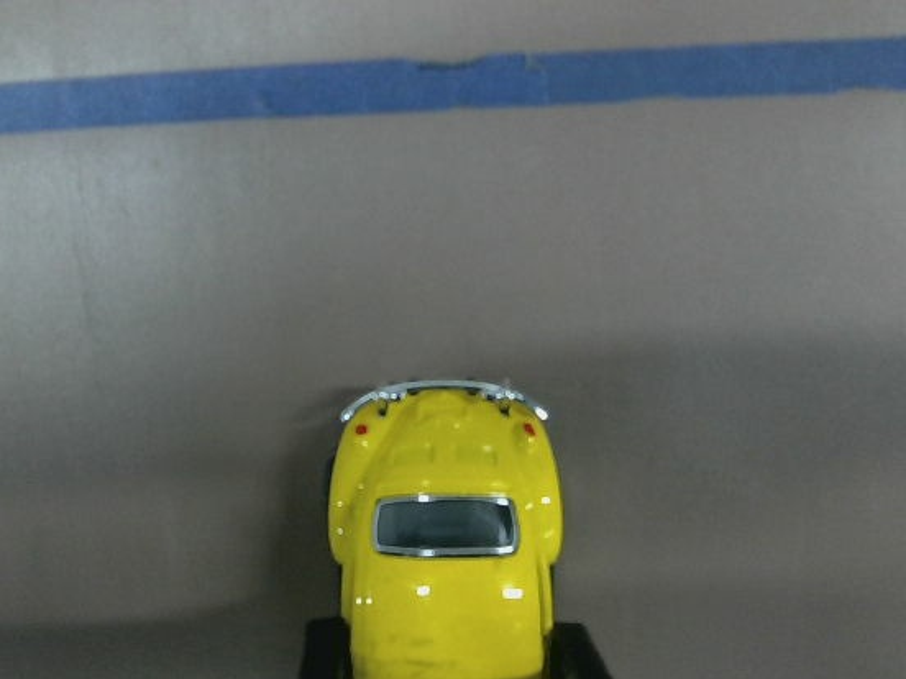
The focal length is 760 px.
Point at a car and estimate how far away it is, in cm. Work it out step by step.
Pixel: (443, 517)
Edges: (342, 583), (550, 583)
Size in the image = 550 - 342 = 208 px
Physical size ≈ 3.9 cm
Distance = focal length · physical size / size in the image = 760 · 3.9 / 208 = 14.2 cm
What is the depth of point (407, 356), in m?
0.167
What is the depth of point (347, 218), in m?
0.163
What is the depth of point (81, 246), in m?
0.168
